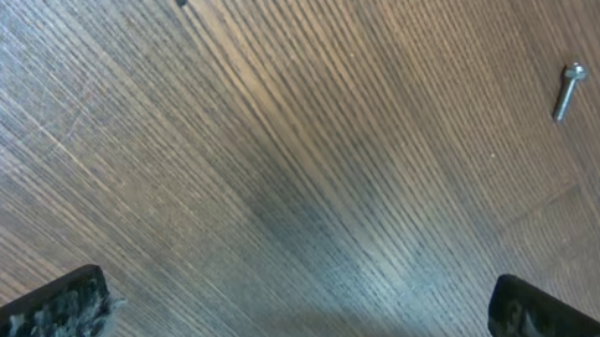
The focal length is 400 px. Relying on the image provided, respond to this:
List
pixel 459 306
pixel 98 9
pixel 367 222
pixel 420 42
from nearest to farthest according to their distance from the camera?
pixel 98 9 < pixel 420 42 < pixel 367 222 < pixel 459 306

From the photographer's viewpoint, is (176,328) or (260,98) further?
(176,328)

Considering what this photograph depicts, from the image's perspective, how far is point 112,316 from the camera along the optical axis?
157 mm

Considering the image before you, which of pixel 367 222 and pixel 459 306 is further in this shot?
pixel 459 306

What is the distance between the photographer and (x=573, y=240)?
189mm

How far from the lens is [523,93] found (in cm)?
15.8

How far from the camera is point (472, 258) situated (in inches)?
7.13

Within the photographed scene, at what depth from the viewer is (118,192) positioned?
0.463ft

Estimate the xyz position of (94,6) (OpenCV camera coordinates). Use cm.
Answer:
(-6.3, -4.9, 12.0)

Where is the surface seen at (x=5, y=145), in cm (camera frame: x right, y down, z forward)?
(-9.5, -0.7, 12.9)

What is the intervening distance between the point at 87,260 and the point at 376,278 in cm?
11.4

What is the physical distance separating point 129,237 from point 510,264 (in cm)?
16.5

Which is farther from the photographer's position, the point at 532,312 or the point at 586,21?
the point at 586,21

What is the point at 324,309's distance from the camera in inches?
6.89

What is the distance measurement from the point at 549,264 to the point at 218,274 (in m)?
0.155

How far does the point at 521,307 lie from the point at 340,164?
0.268 feet

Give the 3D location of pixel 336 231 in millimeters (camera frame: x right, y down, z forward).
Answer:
(15, 25, 163)

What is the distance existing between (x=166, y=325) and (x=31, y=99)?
9.7 centimetres

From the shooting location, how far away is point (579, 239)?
190 millimetres

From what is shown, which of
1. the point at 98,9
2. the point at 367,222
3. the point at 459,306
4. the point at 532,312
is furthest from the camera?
the point at 459,306

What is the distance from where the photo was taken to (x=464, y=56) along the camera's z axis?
148 millimetres

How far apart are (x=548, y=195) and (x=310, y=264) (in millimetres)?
111

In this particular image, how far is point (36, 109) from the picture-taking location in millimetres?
127
